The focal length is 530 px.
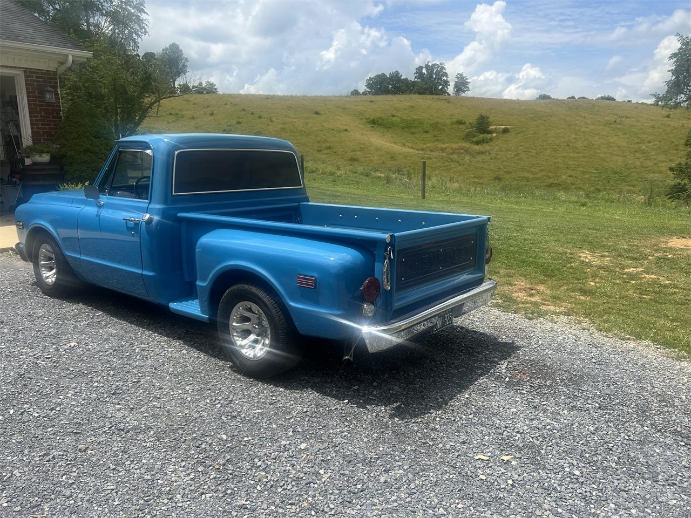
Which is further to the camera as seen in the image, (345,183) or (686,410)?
(345,183)

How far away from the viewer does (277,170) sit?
567cm

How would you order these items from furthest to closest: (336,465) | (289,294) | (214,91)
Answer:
1. (214,91)
2. (289,294)
3. (336,465)

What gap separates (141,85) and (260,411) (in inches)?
574

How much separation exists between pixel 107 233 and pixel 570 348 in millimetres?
4488

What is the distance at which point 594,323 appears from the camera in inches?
223

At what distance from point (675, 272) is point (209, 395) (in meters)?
6.90

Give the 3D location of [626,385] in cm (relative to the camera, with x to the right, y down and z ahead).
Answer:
(221, 100, 420)

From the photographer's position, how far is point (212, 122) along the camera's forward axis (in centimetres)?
4544

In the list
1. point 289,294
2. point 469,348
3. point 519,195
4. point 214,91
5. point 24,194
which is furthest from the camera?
point 214,91

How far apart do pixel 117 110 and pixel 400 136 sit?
39830mm

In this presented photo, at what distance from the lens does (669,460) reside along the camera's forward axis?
319 cm

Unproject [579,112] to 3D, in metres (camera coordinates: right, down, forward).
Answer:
(25.84, -16.18, 59.00)

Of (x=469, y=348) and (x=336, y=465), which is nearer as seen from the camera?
(x=336, y=465)

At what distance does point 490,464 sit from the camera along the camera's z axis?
3.13 m

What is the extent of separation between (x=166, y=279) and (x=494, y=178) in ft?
107

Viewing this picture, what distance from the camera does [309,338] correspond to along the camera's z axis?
4246 mm

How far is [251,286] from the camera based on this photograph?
4.02 m

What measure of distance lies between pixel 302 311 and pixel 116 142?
2933 millimetres

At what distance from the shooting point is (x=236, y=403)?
12.5 ft

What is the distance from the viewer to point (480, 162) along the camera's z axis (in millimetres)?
40188

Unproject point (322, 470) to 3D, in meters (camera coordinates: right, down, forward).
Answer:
(-0.13, 1.21, 3.05)

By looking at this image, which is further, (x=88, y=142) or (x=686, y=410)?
(x=88, y=142)
